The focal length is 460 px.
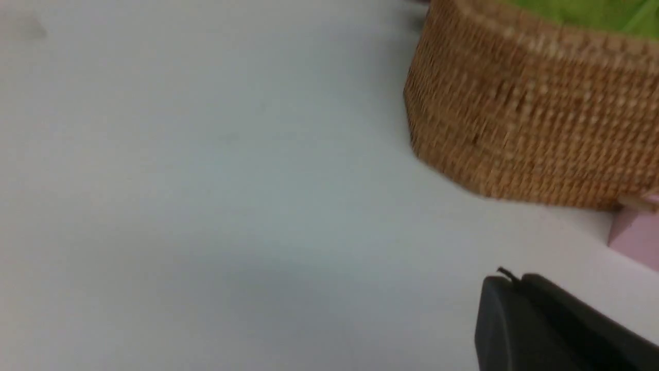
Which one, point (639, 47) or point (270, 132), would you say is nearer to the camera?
point (639, 47)

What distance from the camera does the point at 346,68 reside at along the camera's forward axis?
0.416 metres

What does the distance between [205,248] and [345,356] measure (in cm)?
9.2

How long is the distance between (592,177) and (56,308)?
1.023 feet

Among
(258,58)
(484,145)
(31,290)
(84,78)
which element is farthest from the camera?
(258,58)

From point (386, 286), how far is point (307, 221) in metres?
0.060

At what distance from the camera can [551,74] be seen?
0.252m

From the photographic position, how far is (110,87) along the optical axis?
1.105 feet

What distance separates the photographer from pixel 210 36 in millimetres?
417

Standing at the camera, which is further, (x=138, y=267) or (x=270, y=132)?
(x=270, y=132)

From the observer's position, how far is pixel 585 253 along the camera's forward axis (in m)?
0.296

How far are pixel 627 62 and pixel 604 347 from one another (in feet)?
0.726

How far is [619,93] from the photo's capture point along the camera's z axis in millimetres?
258

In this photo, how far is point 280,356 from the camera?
0.688 feet

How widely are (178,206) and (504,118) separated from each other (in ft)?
0.643

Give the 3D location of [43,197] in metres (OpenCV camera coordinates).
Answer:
(-0.156, 0.003, 0.253)

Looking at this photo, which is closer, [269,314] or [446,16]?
[269,314]

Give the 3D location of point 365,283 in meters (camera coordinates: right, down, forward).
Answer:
(0.018, 0.049, 0.248)

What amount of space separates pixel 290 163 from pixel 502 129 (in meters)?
0.134

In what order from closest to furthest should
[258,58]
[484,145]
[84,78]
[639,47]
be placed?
[639,47]
[484,145]
[84,78]
[258,58]

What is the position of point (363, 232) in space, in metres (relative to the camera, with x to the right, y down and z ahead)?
(0.019, 0.024, 0.274)

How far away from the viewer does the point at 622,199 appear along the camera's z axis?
30.2 centimetres

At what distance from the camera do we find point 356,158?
32.4 cm
